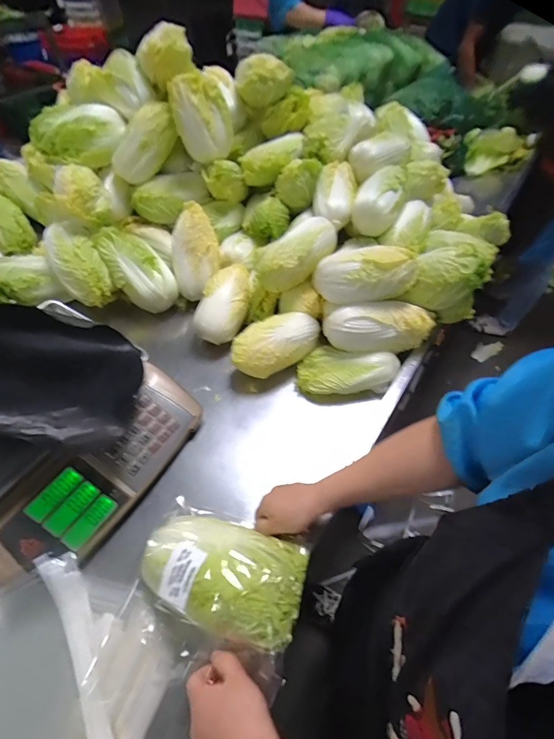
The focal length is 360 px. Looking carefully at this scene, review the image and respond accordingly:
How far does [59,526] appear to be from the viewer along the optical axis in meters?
0.481

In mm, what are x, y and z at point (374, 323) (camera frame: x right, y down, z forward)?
(167, -80, 625)

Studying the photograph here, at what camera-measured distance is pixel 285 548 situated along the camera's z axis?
0.436 metres

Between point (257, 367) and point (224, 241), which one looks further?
point (224, 241)

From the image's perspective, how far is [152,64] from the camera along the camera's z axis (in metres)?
0.755

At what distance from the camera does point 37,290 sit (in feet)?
2.461

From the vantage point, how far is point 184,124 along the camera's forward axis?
0.746 meters

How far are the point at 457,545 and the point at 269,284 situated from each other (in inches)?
20.60

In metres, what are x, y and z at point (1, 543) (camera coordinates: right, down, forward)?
(-0.339, 0.215, 0.448)

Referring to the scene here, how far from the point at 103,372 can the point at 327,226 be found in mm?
472

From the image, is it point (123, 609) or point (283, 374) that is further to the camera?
point (283, 374)

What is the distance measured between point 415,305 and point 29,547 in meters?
0.690

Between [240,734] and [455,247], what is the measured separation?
2.391 feet

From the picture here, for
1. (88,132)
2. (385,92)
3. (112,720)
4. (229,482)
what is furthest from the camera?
(385,92)

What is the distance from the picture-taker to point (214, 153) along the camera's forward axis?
77.2 centimetres

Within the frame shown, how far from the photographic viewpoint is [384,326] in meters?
0.628

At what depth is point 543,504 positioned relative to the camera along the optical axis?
0.693 ft

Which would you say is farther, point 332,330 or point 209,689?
point 332,330

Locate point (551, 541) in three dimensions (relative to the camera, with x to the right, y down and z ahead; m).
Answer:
(0.152, 0.095, 0.202)

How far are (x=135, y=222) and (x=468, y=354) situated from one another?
150.3 centimetres

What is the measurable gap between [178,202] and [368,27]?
151.4 centimetres

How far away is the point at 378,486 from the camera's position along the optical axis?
41.7 centimetres

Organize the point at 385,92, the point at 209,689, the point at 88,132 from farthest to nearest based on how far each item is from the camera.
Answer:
1. the point at 385,92
2. the point at 88,132
3. the point at 209,689
